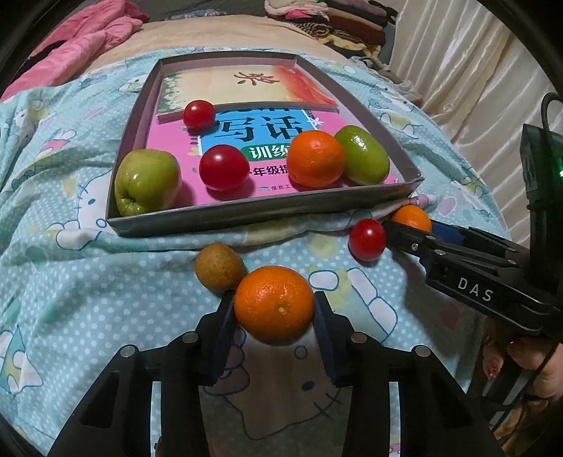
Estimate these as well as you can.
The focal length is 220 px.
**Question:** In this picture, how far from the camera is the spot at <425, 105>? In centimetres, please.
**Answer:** Depth: 95.4 cm.

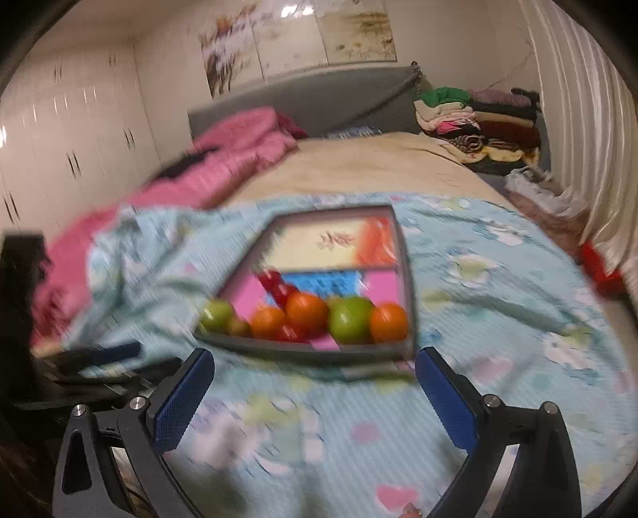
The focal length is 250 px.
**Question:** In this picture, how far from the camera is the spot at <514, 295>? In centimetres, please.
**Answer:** Depth: 20.9 cm.

